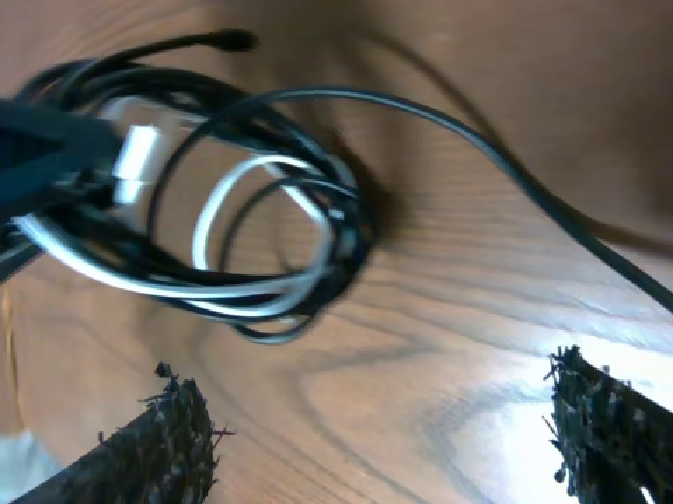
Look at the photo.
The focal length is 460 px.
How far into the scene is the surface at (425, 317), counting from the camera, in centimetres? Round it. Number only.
19
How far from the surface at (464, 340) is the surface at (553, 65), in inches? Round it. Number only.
4
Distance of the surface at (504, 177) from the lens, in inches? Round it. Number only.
6
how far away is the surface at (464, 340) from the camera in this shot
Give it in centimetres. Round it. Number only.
18
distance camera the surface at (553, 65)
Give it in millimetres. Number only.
146
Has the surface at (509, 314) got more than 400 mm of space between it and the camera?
Nope
